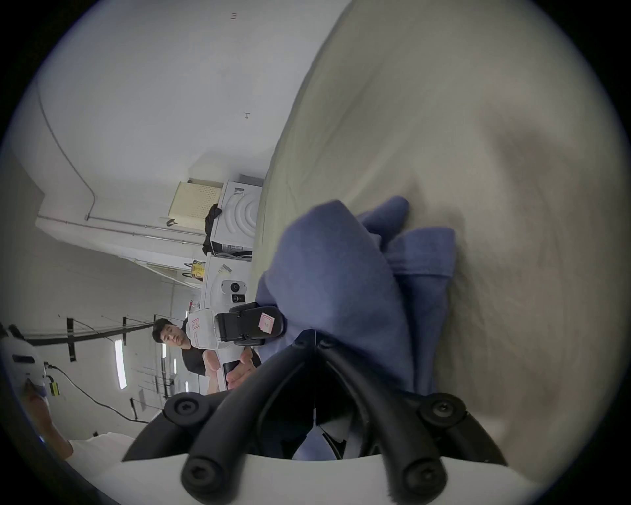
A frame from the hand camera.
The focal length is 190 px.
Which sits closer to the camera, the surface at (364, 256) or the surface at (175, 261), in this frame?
The surface at (364, 256) is the nearer one.
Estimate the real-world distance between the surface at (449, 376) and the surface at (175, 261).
Roughly 2622 millimeters.
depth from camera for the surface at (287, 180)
Somewhere near 447 millimeters.
